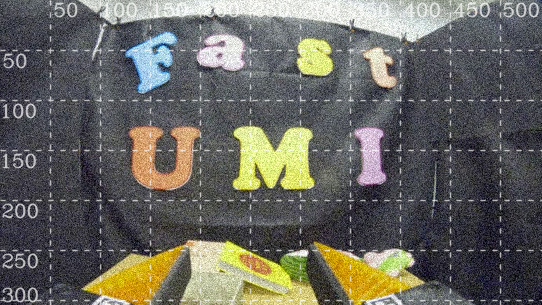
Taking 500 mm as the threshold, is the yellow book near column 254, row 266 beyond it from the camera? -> Yes.
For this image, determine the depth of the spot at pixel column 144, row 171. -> 898 mm.
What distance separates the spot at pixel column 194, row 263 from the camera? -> 652 mm.
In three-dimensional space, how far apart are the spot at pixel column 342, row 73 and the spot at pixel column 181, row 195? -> 998 mm.
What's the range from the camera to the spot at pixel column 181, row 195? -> 909 mm.
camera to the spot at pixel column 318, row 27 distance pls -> 1094 mm.
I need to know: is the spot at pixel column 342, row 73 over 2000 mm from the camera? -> No.
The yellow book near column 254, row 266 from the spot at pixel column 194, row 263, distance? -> 198 mm.
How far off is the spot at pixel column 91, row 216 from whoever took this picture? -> 811 mm.
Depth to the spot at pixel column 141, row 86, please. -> 929 mm.
